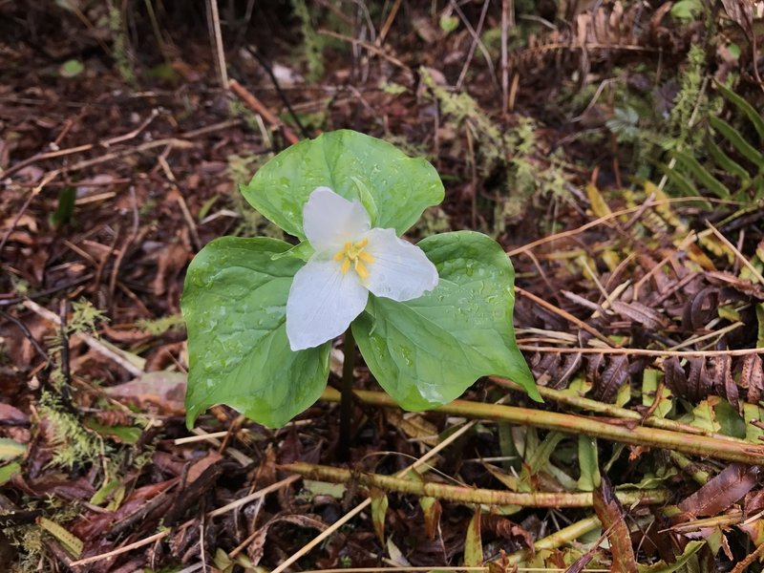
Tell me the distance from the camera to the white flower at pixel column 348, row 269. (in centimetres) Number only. 44.4
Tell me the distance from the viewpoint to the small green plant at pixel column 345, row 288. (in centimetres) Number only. 44.0
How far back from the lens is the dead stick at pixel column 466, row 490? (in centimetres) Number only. 49.8
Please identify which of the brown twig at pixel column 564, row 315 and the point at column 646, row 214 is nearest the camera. brown twig at pixel column 564, row 315
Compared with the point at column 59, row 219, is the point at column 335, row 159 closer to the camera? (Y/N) Y
